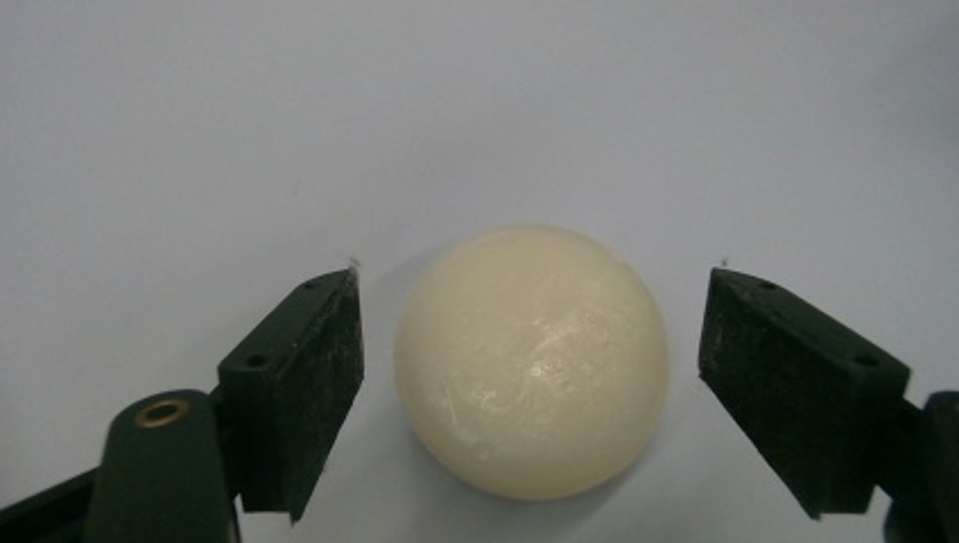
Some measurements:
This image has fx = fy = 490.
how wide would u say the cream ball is Approximately 2.4 in.
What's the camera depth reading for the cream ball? Approximately 4.1 in.
